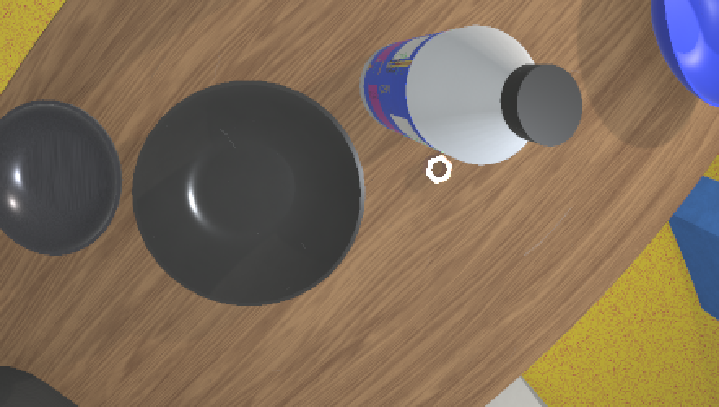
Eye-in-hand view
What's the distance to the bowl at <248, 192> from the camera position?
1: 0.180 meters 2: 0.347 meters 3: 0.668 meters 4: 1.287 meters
2
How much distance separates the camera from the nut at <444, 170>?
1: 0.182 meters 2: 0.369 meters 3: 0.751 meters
2
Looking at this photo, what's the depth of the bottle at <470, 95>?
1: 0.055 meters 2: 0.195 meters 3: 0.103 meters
2
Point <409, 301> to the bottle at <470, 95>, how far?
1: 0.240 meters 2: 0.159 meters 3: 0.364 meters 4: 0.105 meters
1
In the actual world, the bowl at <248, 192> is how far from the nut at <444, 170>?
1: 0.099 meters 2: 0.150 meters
2
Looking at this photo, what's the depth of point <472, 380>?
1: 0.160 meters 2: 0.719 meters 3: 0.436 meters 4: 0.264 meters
3
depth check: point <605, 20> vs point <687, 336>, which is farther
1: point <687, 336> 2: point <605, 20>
1
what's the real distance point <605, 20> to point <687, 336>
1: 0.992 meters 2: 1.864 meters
2
